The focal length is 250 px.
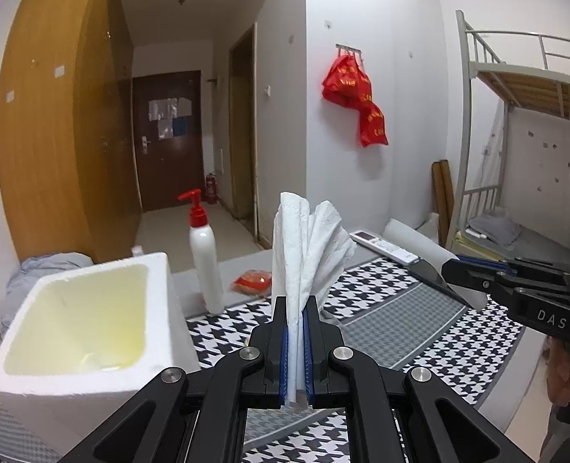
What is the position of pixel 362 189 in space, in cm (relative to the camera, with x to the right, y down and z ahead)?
(53.2, -29.0, 166.9)

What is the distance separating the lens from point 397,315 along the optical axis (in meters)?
0.37

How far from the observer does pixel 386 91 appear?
1.49m

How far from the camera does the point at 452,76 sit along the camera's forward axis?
1705mm

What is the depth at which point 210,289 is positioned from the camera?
1.227ft

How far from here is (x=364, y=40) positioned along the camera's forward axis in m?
1.27

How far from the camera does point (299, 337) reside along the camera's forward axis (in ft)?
0.31

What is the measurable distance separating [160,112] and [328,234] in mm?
3852

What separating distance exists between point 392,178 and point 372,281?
153.8 centimetres

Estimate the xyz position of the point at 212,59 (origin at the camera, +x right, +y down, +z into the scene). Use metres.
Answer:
(-1.122, -2.591, 3.076)

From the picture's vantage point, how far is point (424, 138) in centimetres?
183.5

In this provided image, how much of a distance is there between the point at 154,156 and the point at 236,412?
153.15 inches

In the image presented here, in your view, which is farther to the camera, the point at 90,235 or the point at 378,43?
the point at 378,43

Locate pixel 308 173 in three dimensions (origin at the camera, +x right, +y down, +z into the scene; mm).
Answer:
(135, -337, 1442)

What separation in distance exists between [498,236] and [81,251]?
2.48m

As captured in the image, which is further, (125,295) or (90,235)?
(90,235)

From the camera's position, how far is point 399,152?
1.74 m

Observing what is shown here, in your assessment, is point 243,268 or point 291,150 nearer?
point 243,268

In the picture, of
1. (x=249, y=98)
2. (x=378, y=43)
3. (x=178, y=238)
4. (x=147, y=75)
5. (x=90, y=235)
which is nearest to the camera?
(x=90, y=235)

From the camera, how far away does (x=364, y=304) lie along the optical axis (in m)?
0.41

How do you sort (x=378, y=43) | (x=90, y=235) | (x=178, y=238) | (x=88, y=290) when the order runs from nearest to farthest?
(x=88, y=290) → (x=90, y=235) → (x=378, y=43) → (x=178, y=238)

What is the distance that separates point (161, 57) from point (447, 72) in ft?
12.05

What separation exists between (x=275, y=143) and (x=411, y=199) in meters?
1.23
